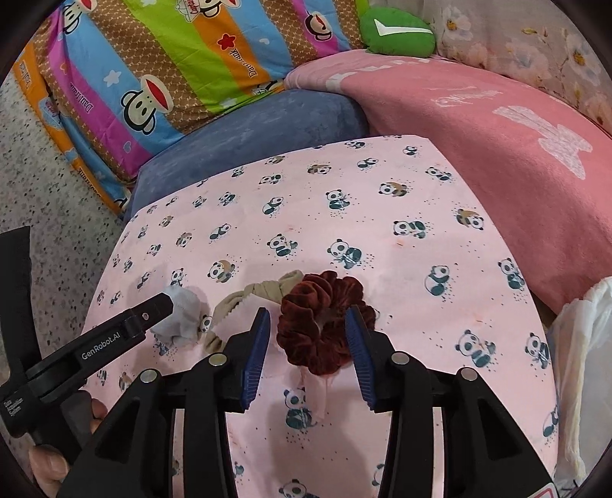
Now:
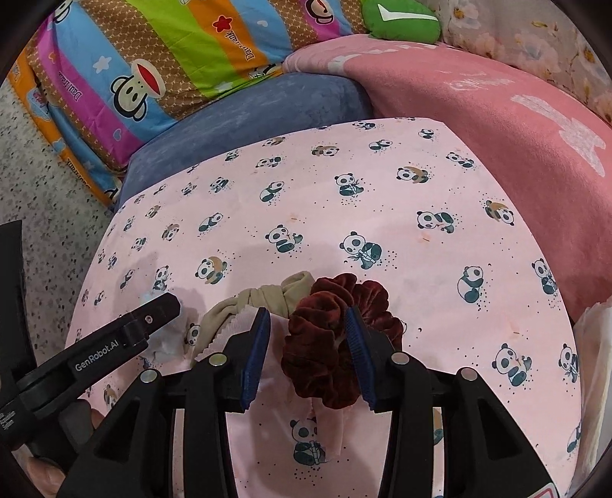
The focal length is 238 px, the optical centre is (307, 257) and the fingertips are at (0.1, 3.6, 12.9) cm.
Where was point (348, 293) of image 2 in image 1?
[328, 284]
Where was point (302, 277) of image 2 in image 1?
[294, 274]
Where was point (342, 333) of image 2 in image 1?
[322, 314]
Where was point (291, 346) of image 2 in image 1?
[282, 322]
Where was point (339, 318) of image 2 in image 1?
[316, 300]
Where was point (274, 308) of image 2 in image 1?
[272, 297]
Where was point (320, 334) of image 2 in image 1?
[301, 311]
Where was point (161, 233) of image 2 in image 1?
[175, 241]
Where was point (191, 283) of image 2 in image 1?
[203, 282]
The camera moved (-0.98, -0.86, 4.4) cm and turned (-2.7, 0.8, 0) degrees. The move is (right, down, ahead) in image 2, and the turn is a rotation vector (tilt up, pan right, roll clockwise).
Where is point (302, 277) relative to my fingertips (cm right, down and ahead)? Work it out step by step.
Same point in image 1: (294, 274)
Lens distortion: too large to triangulate
Depth by eye ≈ 15.1 cm
Right of the camera = (x - centre x) * depth / focal length = (302 - 307) * 15.1 / 238 = -0.3 cm
Down from the camera = (y - centre y) * depth / focal length = (277 - 257) * 15.1 / 238 = 1.3 cm
From the fingertips = (right, down, depth) - fingertips = (-0.3, 1.3, 15.1) - (0.1, 3.6, 12.9) = (-0.4, -2.3, 2.2) cm
Is that point where the fingertips would close? no
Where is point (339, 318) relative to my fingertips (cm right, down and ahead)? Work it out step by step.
Same point in image 1: (316, 300)
Lens distortion: small
Corrected for the turn = (316, 300) rotated by (2.7, -0.8, 0) degrees = (313, 288)
Disparity in y = 288 - 318 = -30 px
Pixels from centre = 288 - 257 = 31 px
Depth = (focal length * move down - pixels from centre * move ahead) / disparity = (238 * (-0.86) - 31 * 4.4) / (-30) = (-204.68 - 136.4) / (-30) = -341.08 / (-30) = 11.4 cm
Right of the camera = (x - centre x) * depth / focal length = (339 - 307) * 11.4 / 238 = 1.5 cm
Down from the camera = (y - centre y) * depth / focal length = (318 - 257) * 11.4 / 238 = 2.9 cm
From the fingertips = (right, down, depth) - fingertips = (1.5, 2.9, 11.4) - (0.1, 3.6, 12.9) = (1.4, -0.7, -1.5) cm
Is that point where the fingertips would close? maybe
